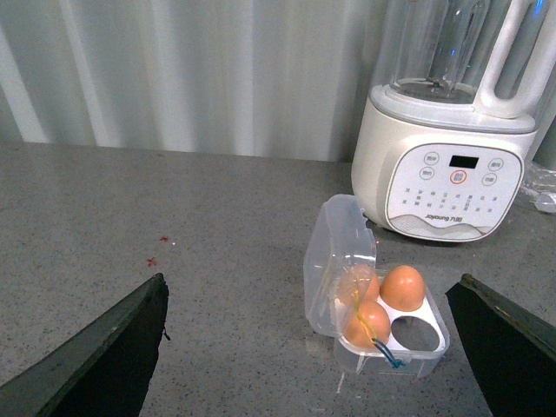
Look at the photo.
### Does the gap between the lens and pixel (32, 354) exceed 63 cm?
Nope.

### how far pixel (205, 39) from pixel (532, 281)
Answer in a sentence.
Pixel (205, 39) and pixel (532, 281) sit about 61.5 cm from each other.

### What's the straight distance from pixel (218, 23) over to pixel (394, 170)? Answer in a sentence.
Pixel (218, 23) and pixel (394, 170) are 39.8 cm apart.

